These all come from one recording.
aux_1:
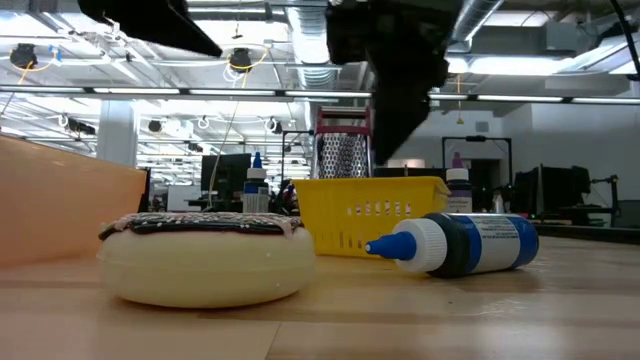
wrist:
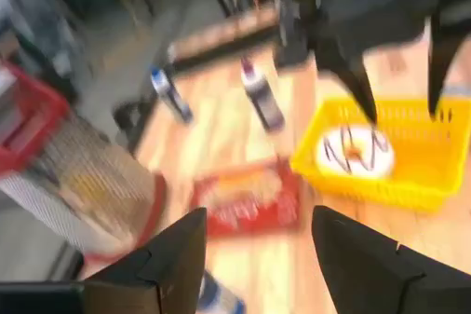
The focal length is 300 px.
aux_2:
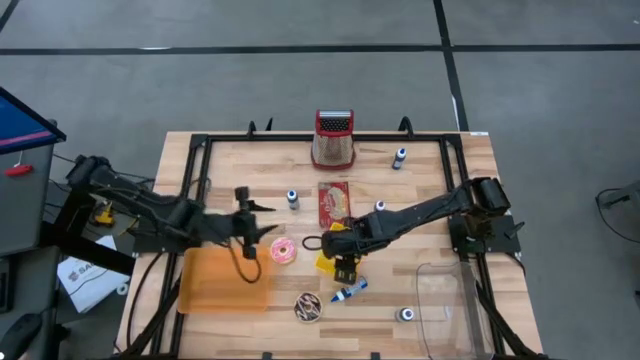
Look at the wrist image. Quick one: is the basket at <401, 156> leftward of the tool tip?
No
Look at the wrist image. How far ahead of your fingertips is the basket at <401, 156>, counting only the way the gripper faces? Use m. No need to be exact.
The gripper's remaining advance to be level with the basket at <401, 156> is 0.23 m.
